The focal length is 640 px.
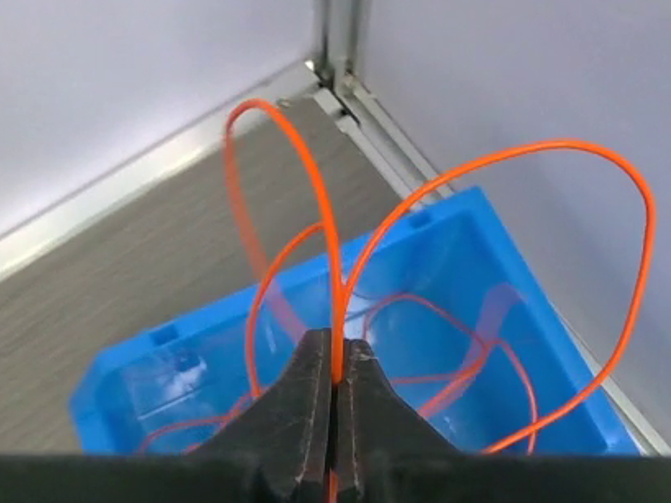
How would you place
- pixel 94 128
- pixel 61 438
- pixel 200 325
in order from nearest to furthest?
pixel 200 325, pixel 61 438, pixel 94 128

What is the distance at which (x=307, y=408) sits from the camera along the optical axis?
0.321 feet

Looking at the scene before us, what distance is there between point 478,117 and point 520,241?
9.9 centimetres

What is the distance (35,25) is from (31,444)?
0.778ft

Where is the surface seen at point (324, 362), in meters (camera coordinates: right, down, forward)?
(-0.002, 0.021, 0.123)

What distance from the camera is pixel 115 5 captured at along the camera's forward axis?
1.146 ft

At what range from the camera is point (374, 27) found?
46.0cm

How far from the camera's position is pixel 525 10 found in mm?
327

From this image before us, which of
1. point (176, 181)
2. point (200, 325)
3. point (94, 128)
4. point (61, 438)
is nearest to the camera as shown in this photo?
point (200, 325)

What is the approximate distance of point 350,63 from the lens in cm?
49.6

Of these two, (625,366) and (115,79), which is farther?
(625,366)

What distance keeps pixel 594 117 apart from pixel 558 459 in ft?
1.076

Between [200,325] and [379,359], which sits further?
[379,359]

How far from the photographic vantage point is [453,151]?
46.7cm

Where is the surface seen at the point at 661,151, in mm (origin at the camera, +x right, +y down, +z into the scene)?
(155, -47, 303)

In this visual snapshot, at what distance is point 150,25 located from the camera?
37.6 centimetres

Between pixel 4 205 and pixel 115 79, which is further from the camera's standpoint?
pixel 4 205

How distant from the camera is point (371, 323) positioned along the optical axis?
1.345 ft

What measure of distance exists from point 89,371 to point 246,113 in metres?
0.242

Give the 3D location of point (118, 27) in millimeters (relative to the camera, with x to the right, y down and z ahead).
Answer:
(-120, -125, 363)

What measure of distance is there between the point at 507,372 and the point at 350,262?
119 millimetres

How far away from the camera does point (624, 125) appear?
0.314 m

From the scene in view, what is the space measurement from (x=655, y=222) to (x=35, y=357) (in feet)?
1.211
